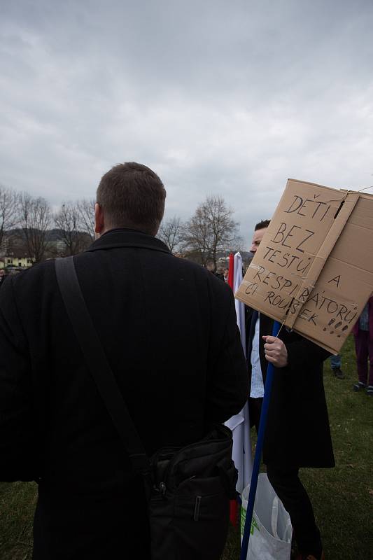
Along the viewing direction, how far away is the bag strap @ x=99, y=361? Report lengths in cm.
The bag strap @ x=99, y=361 sits about 96.2 cm away.
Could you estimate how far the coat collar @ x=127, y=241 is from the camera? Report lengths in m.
Its depth is about 1.072 m.
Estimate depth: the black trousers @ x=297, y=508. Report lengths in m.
1.593 m from the camera.
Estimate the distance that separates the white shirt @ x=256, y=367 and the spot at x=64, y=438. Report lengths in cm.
Just about 115.2 cm.
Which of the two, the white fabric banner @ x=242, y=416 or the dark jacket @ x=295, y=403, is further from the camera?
My answer is the white fabric banner.
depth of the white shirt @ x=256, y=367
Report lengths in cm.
I'd say 194.8 cm.
